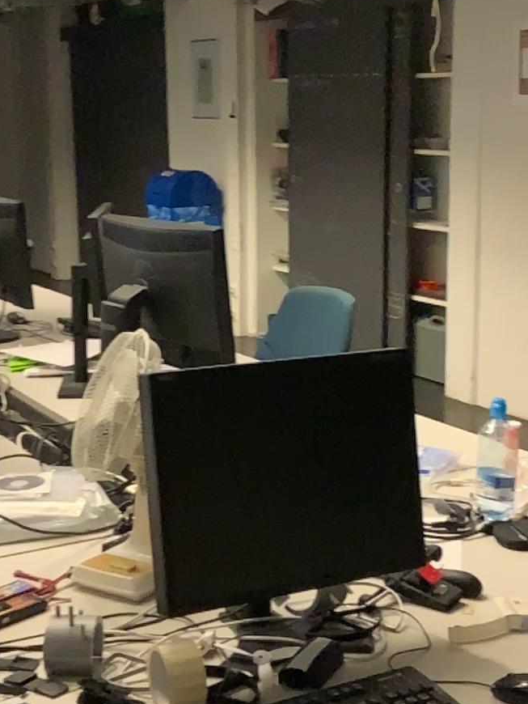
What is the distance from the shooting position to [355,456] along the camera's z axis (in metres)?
1.95

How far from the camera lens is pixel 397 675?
5.93ft

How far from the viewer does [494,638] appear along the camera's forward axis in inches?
77.1

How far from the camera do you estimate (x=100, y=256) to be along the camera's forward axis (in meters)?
3.20

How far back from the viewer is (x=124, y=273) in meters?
3.11

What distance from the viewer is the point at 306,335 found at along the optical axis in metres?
3.70

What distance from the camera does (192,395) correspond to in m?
1.83

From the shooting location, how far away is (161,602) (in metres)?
1.89

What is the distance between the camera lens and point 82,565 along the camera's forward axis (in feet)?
7.46
